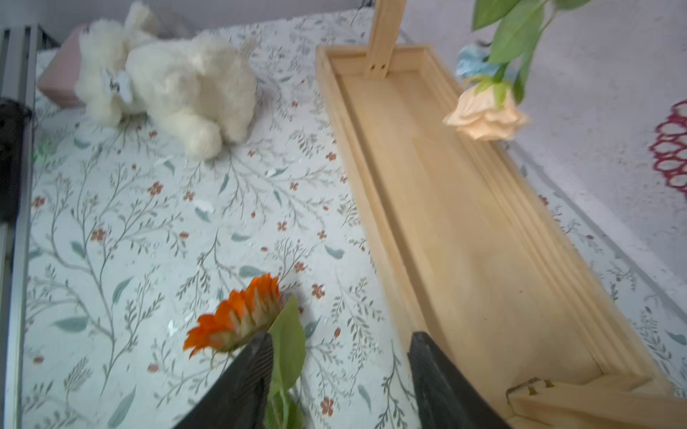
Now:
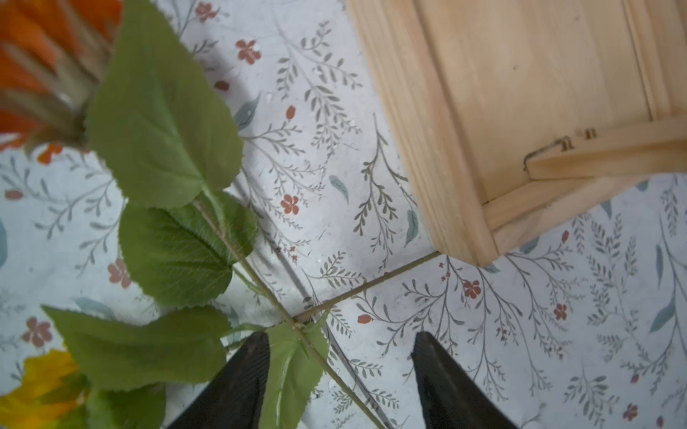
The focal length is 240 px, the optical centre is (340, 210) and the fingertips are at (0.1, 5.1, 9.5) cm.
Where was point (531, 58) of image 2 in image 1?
[495, 315]
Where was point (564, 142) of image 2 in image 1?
[530, 387]
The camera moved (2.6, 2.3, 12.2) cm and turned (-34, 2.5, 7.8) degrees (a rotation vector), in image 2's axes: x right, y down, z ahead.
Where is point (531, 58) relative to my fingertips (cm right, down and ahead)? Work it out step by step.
Same point in image 1: (495, 315)
Lens distortion: small, but non-square pixels can throw off triangulation
Depth by eye: about 20.2 cm
Right of the camera: about 16.1 cm
Down from the camera: about -12.0 cm
Offset = (right, down, depth) - fingertips = (16.1, -12.0, 20.2) - (0.1, 5.1, 9.5) = (16.0, -17.1, 10.7) cm
If I closed now, would that point be between the fingertips? no
